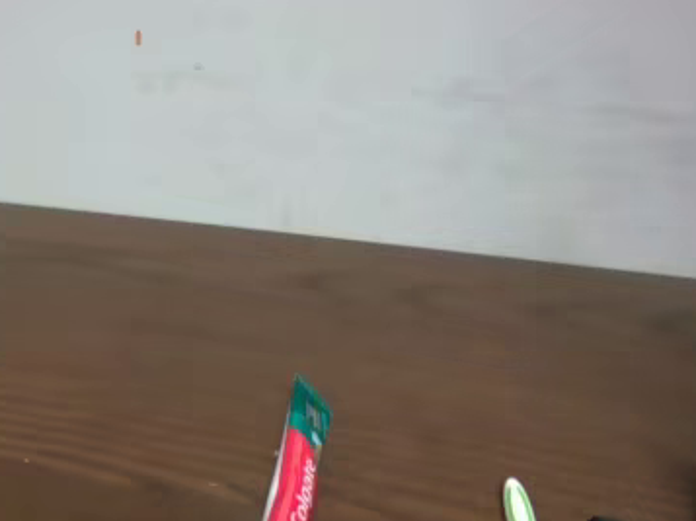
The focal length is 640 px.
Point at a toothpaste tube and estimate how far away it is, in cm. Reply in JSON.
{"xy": [291, 492], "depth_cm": 30.4}
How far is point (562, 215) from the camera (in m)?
0.573
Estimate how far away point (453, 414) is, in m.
0.396
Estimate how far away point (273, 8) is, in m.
0.518
